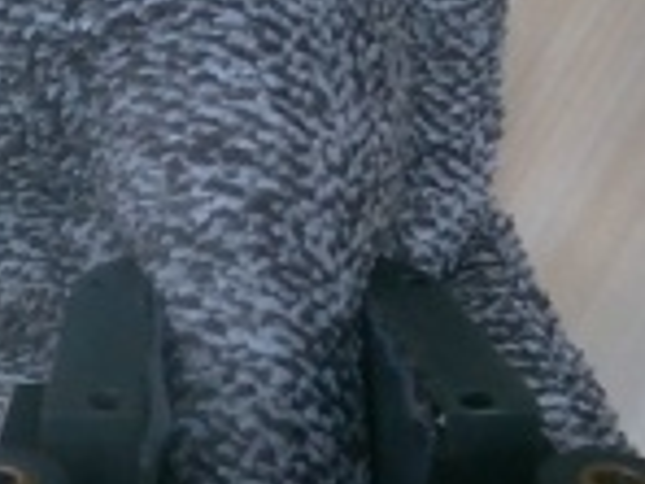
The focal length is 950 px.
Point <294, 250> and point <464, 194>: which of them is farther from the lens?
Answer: point <464, 194>
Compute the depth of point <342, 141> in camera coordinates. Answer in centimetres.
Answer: 8.4 centimetres
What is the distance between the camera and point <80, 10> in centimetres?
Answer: 8.3 centimetres
